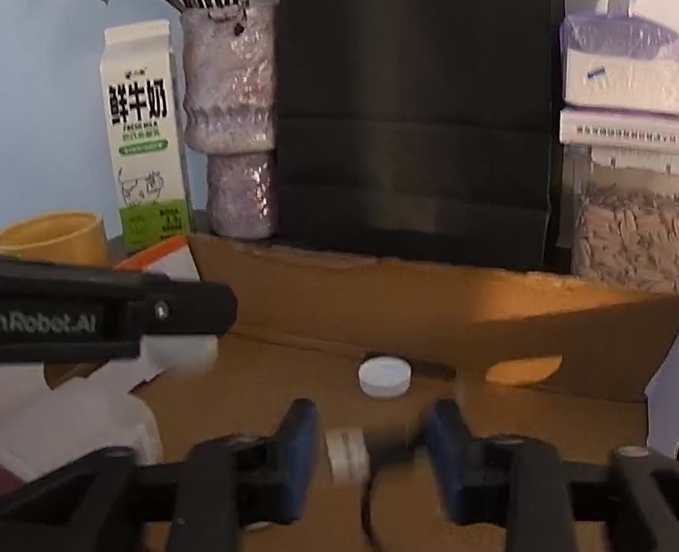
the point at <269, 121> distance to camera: 554mm
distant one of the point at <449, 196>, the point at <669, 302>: the point at <449, 196>
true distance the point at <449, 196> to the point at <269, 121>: 194mm
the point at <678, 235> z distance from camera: 399mm
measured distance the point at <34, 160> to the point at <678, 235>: 970mm
